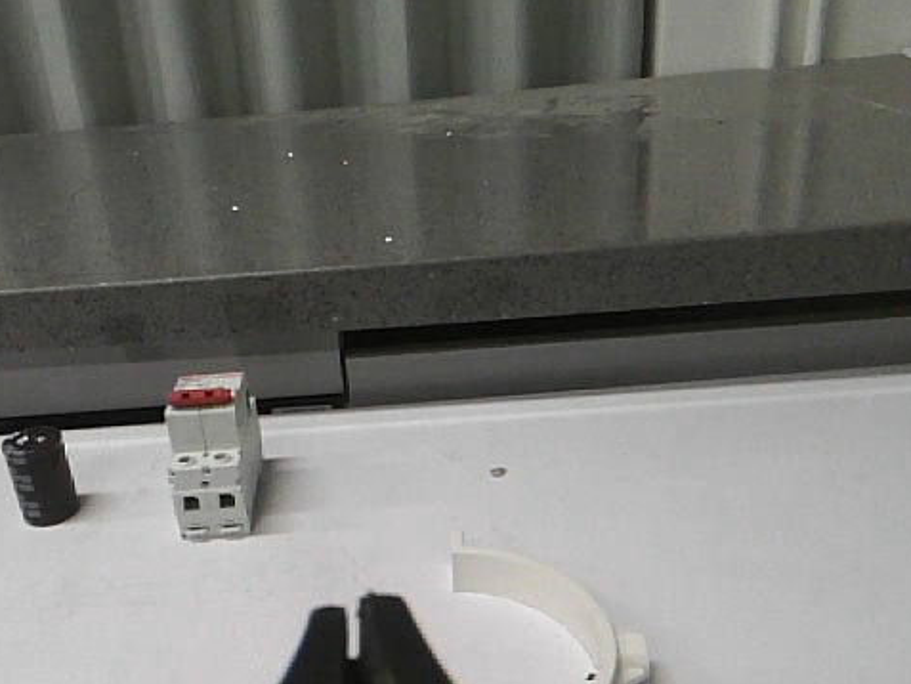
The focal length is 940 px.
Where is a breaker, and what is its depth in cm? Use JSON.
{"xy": [212, 409], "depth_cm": 46.2}
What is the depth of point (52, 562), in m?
0.474
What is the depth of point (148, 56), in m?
1.036
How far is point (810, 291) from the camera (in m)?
0.540
